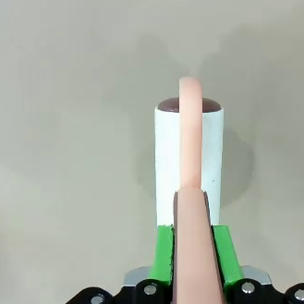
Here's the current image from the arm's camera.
How far is the roller located at (189, 152) from me, looking through this camera, in centimeters? Answer: 16.4
At what distance from the camera does the point at (91, 271) appear, in centimeters? Answer: 35.3
If I'm looking through this camera, how far away is the point at (174, 35), in centimeters? Answer: 26.8
In terms of distance to the camera, which is greater: the point at (88, 51) or the point at (185, 125)? Answer: point at (88, 51)
camera distance: the point at (125, 263) less than the point at (265, 31)? Return a boolean. Answer: false
